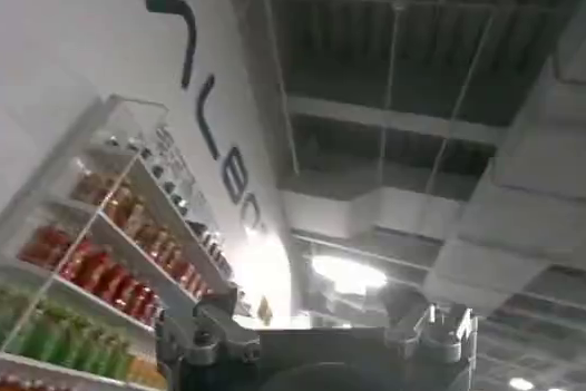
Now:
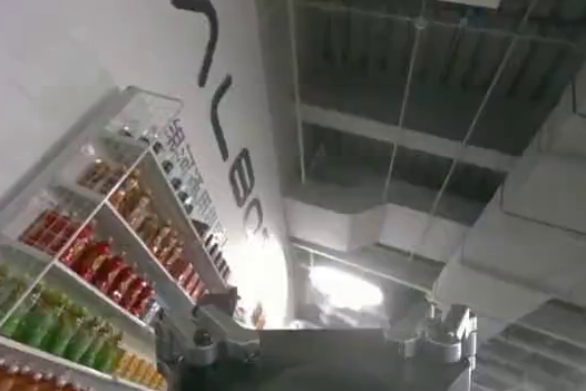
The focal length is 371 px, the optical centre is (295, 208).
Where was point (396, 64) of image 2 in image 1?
[378, 47]
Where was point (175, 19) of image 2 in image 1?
[152, 23]
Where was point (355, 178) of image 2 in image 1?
[348, 165]
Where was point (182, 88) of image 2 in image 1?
[165, 92]
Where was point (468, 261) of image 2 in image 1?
[466, 236]
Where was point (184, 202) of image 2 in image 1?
[178, 205]
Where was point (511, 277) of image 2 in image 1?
[510, 249]
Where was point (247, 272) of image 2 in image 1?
[249, 268]
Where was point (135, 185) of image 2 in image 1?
[127, 193]
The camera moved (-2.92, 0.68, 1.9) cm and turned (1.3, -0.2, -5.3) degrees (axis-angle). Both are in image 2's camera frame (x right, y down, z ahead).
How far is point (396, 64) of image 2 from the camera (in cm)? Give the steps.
Same point in image 1: (378, 47)
Lens distortion: small
Corrected for the turn = (378, 47) rotated by (-1.3, 0.2, 5.3) degrees = (393, 65)
Parallax in x = 393 − 396 = -3 px, too small to triangulate
Estimated depth ≈ 420.4 cm
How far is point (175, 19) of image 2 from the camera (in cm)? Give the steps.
Same point in image 1: (152, 23)
Lens distortion: small
Corrected for the turn = (152, 23) rotated by (-1.3, 0.2, 5.3) degrees = (172, 21)
Parallax in x = 172 − 175 = -3 px, too small to triangulate
Estimated depth ≈ 214.8 cm
